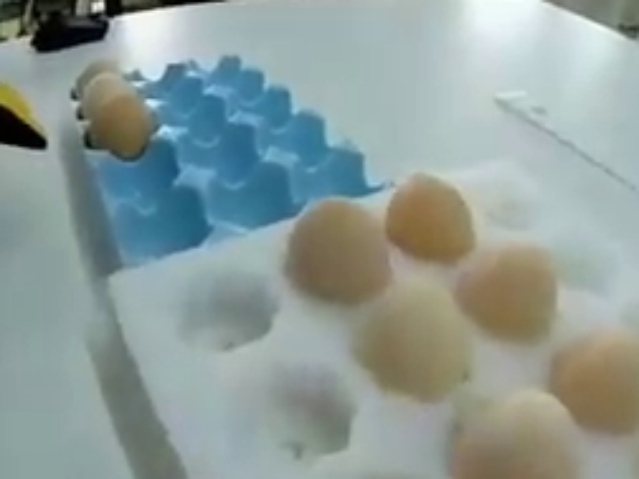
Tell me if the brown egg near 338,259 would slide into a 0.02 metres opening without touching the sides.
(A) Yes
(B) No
B
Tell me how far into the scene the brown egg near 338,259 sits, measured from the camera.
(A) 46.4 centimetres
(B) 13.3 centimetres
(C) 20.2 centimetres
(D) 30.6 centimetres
C
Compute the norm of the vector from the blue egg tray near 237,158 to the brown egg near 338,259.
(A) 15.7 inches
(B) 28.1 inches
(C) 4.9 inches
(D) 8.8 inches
C
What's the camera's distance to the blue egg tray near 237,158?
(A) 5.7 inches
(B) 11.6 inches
B
